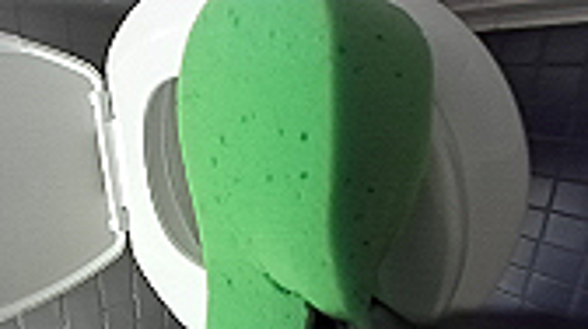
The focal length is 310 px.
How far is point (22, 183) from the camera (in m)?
0.397
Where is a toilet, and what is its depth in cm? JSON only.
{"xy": [96, 190], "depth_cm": 44.3}
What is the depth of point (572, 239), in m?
0.415
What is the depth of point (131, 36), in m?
0.360
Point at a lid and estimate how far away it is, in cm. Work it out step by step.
Pixel: (61, 232)
Edges: (62, 292), (63, 57)
Apparent size = sqrt((63 - 62)^2 + (292 - 57)^2) = 235 px
Actual size ≈ 32.0 cm
Distance from the camera = focal length * actual size / apparent size = 310 * 32.0 / 235 = 42.2 cm
